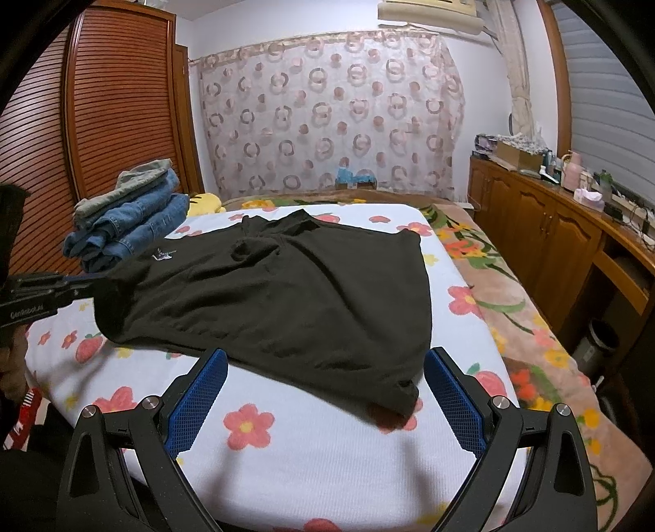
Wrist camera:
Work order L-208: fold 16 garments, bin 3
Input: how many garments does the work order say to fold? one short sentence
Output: The work order says to fold 16 garments.
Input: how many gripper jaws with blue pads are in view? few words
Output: two jaws
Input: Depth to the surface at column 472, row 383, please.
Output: 7.9 centimeters
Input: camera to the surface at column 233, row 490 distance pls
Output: 10.3 centimeters
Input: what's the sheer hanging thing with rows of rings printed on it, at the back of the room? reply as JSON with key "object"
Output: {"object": "curtain"}
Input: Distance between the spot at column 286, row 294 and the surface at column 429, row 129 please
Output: 203.3 centimeters
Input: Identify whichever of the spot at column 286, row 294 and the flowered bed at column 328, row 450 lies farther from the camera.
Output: the spot at column 286, row 294
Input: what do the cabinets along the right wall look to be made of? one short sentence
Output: They look to be made of wood.
